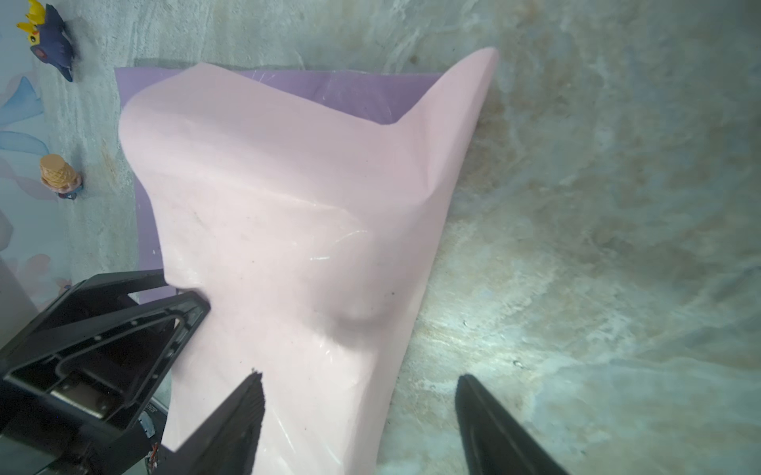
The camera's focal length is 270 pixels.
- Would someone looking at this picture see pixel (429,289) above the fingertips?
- yes
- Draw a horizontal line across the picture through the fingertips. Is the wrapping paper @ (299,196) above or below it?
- above
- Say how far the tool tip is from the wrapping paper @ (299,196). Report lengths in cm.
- 6.8 cm
